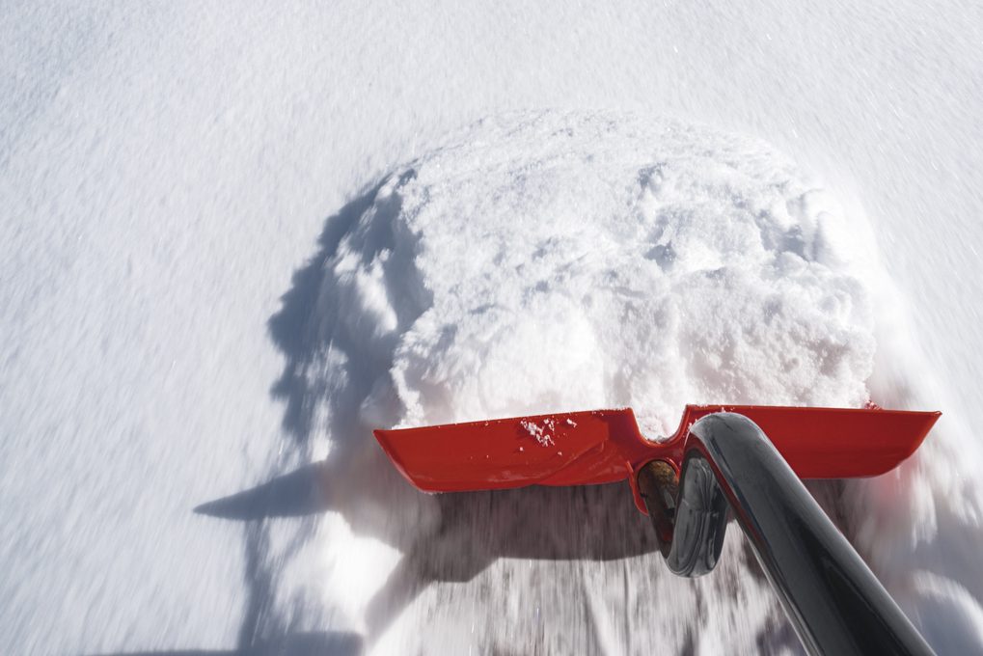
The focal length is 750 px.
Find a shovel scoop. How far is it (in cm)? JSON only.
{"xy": [630, 449], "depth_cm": 62.1}
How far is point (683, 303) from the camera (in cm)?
72.2
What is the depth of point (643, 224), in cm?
80.8
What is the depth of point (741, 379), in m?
0.695
